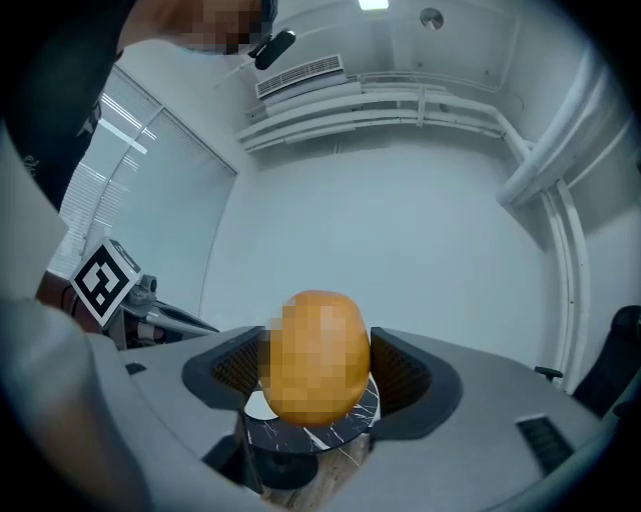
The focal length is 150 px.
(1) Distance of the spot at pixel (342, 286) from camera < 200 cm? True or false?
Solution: True
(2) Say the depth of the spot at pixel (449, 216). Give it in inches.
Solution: It's roughly 39.1 in from the lens.
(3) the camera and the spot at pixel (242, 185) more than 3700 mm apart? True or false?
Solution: False
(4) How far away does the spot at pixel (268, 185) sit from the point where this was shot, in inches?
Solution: The depth is 69.2 in.
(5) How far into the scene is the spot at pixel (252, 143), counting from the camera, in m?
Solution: 1.561 m, roughly.
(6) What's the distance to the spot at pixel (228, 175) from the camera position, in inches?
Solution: It's about 60.4 in away.
